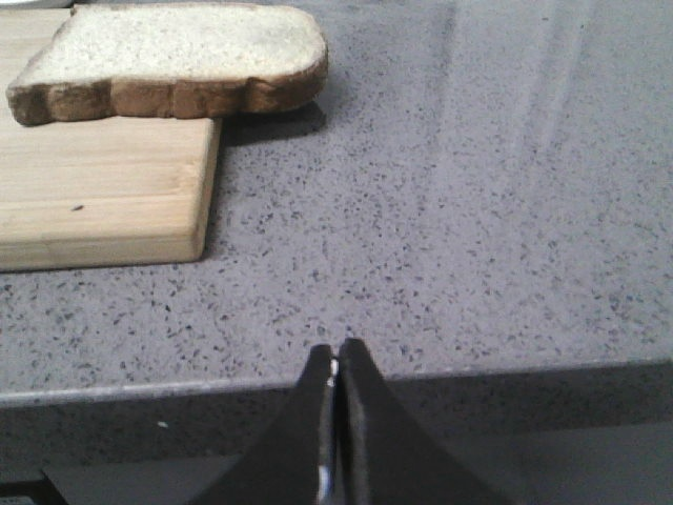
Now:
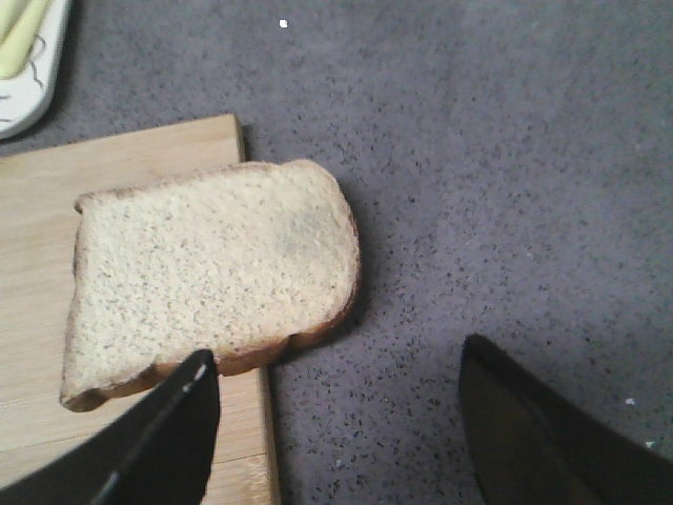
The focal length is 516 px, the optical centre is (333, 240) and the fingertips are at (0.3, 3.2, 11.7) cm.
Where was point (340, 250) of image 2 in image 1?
[307, 46]
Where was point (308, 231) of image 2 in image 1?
[281, 36]
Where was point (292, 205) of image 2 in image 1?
[270, 24]
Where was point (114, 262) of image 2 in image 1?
[94, 34]
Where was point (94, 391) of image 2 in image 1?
[43, 90]
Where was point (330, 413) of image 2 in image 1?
[275, 175]
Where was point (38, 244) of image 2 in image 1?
[24, 47]
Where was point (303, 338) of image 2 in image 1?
[260, 89]
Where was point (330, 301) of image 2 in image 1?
[292, 67]
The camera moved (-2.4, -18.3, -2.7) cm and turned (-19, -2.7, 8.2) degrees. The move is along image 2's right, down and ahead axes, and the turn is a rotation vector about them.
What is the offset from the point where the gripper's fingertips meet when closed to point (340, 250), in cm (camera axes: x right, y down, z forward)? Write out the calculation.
Match in image 1: (307, 46)
Lens distortion: small
Corrected for the turn = (307, 46) rotated by (19, 2.7, -8.2) degrees = (281, -180)
Disparity in y = -180 - 250 = -430 px
Pixels from centre = -180 - 240 = -420 px
Depth = (focal length * move down - pixels from centre * move ahead) / disparity = (516 * (-18.3) - (-420) * (-2.7)) / (-430) = (-9442.8 - 1134) / (-430) = -10576.8 / (-430) = 24.6 cm
Right of the camera = (x - centre x) * depth / focal length = (340 - 333) * 24.6 / 516 = 0.3 cm
Down from the camera = (y - centre y) * depth / focal length = (250 - 240) * 24.6 / 516 = 0.5 cm
From the fingertips = (right, down, depth) - fingertips = (0.3, 0.5, 24.6) - (0.3, 3.2, 11.7) = (0.0, -2.7, 12.9) cm
If I closed now, would that point be between the fingertips? no
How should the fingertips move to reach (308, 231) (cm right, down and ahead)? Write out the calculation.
Match in image 1: (281, 36)
Lens distortion: small
Corrected for the turn = (281, 36) rotated by (19, 2.7, -8.2) degrees = (248, -188)
Disparity in y = -188 - 231 = -419 px
Pixels from centre = -188 - 240 = -428 px
Depth = (focal length * move down - pixels from centre * move ahead) / disparity = (516 * (-18.3) - (-428) * (-2.7)) / (-419) = (-9442.8 - 1155.6) / (-419) = -10598.4 / (-419) = 25.3 cm
Right of the camera = (x - centre x) * depth / focal length = (308 - 333) * 25.3 / 516 = -1.2 cm
Down from the camera = (y - centre y) * depth / focal length = (231 - 240) * 25.3 / 516 = -0.4 cm
From the fingertips = (right, down, depth) - fingertips = (-1.2, -0.4, 25.3) - (0.3, 3.2, 11.7) = (-1.5, -3.6, 13.6) cm
If I closed now, would that point be between the fingertips? no
